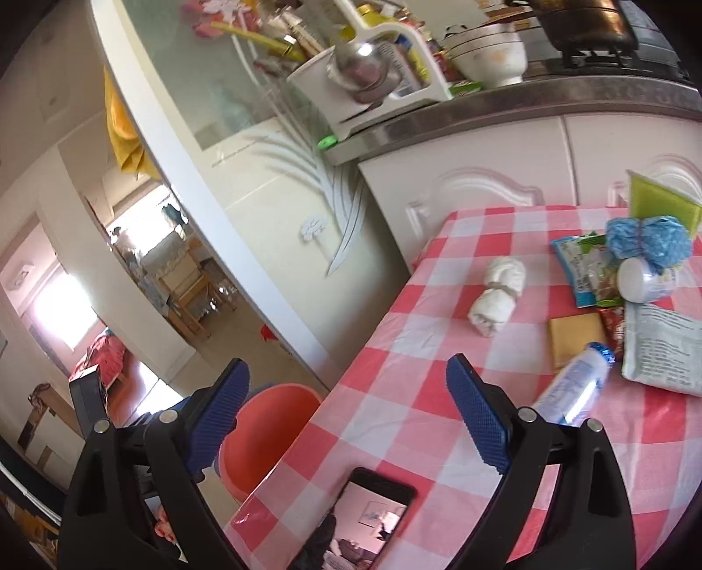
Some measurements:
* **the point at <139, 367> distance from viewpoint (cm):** 257.2
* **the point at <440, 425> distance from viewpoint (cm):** 20.2
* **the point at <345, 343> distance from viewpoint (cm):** 64.1
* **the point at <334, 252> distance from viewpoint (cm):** 60.7
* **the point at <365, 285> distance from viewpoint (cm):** 68.0
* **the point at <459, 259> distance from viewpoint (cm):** 36.0
